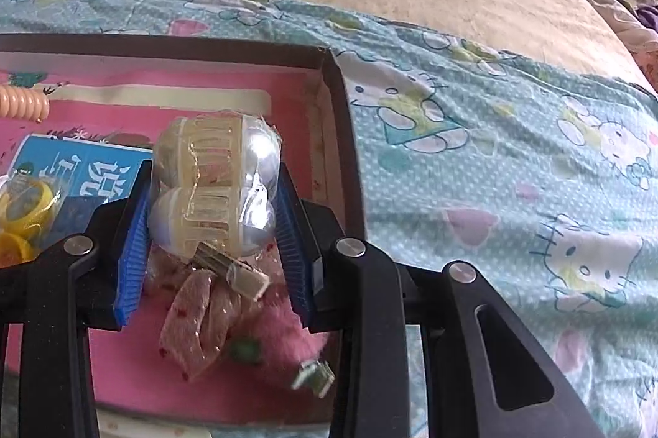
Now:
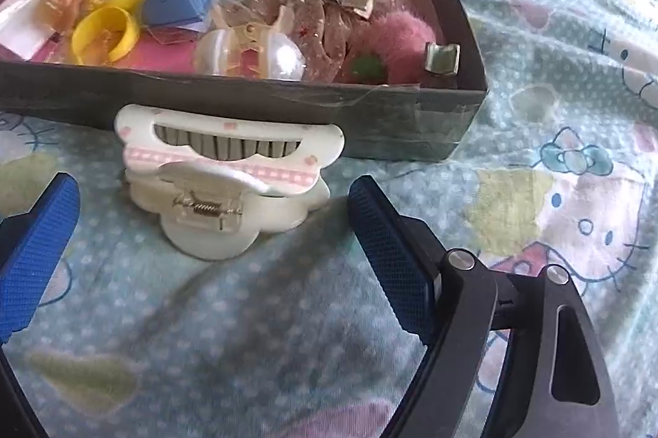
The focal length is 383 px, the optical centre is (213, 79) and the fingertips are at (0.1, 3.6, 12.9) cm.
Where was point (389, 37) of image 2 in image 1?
[272, 334]
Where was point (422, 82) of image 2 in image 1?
[290, 396]
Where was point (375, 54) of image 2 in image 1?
[256, 343]
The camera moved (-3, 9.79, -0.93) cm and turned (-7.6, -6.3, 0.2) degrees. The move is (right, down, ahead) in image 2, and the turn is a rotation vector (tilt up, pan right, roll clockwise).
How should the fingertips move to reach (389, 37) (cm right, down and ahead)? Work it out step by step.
Same point in image 1: (272, 334)
Lens distortion: too large to triangulate
Depth by eye ≈ 13.2 cm
Right of the camera ≈ 6.6 cm
Down from the camera ≈ -1.6 cm
Offset = (right, down, depth) - fingertips = (6.6, -1.6, 13.2) - (0.1, 3.6, 12.9) = (6.5, -5.2, 0.3) cm
Is that point where the fingertips would close? no
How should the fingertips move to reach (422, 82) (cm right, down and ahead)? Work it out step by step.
Same point in image 1: (290, 396)
Lens distortion: too large to triangulate
Depth by eye ≈ 11.7 cm
Right of the camera ≈ 7.2 cm
Down from the camera ≈ 0.1 cm
Offset = (right, down, depth) - fingertips = (7.2, 0.1, 11.7) - (0.1, 3.6, 12.9) = (7.1, -3.5, -1.2) cm
Is that point where the fingertips would close? no
